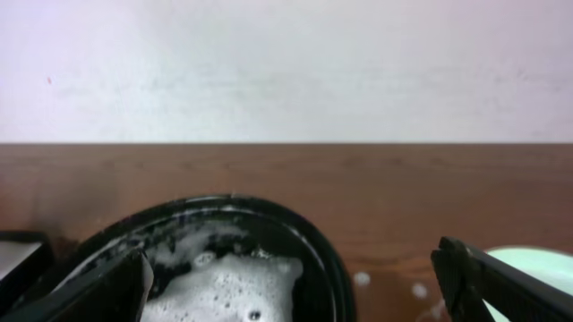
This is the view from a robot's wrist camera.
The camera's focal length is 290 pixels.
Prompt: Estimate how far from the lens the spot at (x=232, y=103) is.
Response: The camera is 62.0 cm from the spot at (x=232, y=103).

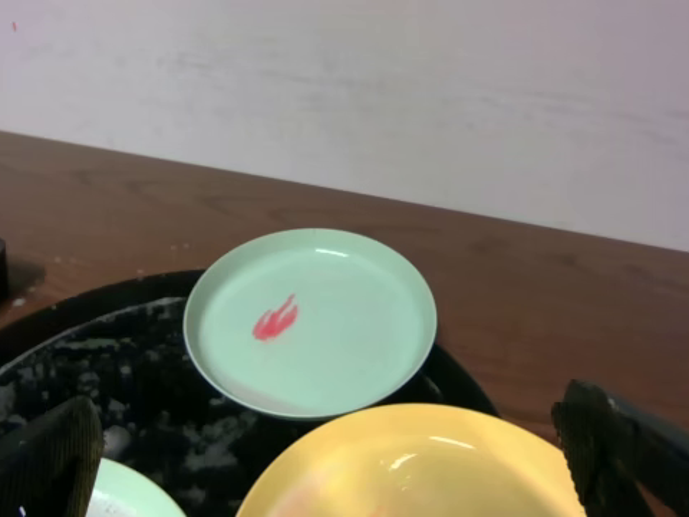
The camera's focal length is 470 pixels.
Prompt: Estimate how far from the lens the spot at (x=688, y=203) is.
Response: The camera is 55.7 cm from the spot at (x=688, y=203).

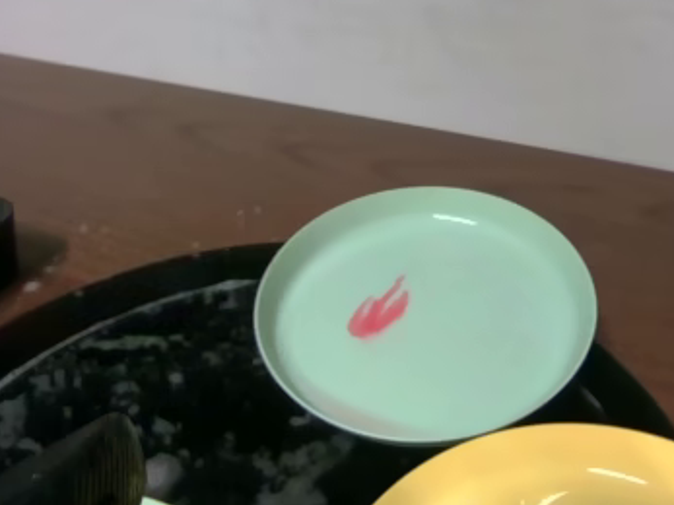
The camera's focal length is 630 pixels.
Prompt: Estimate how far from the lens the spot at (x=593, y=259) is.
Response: The camera is 43.3 cm from the spot at (x=593, y=259).

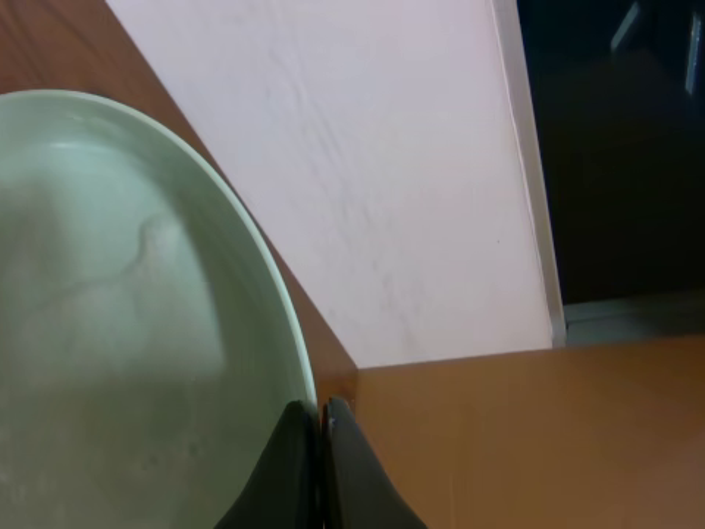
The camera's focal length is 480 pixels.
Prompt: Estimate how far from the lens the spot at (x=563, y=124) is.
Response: The camera is 65.3 cm from the spot at (x=563, y=124).

